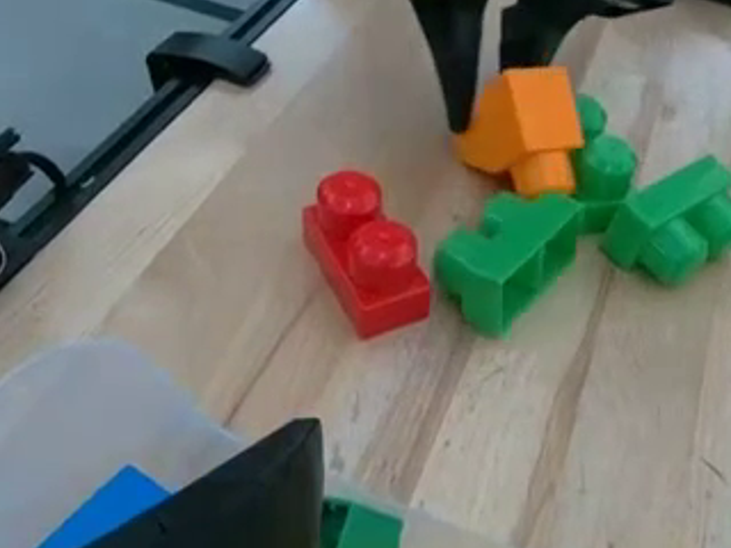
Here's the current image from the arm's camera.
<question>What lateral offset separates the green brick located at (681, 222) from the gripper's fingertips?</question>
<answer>Right 82 millimeters</answer>
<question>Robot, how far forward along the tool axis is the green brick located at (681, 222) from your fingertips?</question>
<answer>Approximately 223 millimeters</answer>
